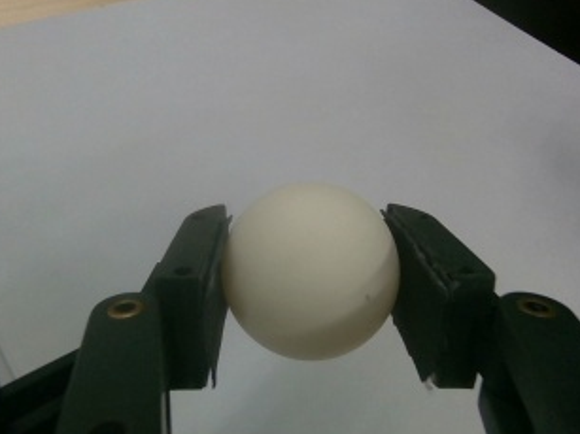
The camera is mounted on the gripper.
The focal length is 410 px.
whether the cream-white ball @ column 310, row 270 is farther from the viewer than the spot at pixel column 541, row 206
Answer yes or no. no
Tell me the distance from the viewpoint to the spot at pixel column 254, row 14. approx. 36.8 centimetres
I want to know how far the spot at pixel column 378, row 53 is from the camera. approx. 37.9 centimetres
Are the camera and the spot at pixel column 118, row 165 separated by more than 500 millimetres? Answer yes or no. no
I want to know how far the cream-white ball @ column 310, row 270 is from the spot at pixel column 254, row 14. approx. 35.8 centimetres
